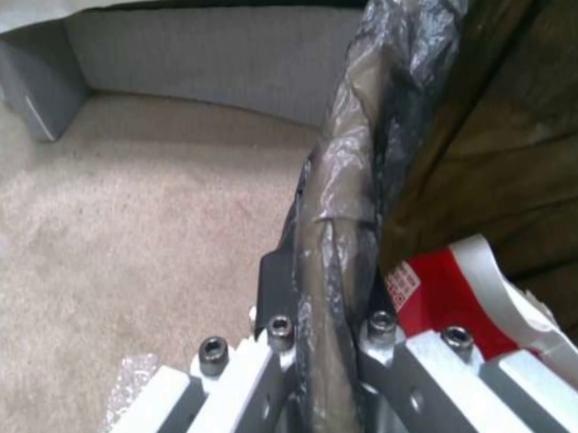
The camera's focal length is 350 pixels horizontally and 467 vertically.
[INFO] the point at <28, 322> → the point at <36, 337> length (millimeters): 29
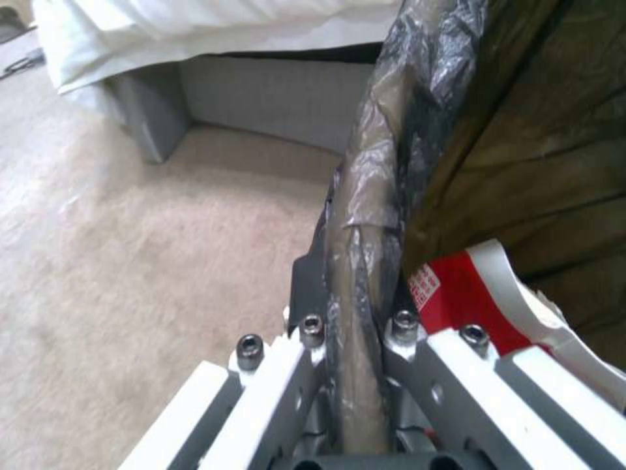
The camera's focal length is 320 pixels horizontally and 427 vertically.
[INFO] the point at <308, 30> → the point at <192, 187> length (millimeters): 379
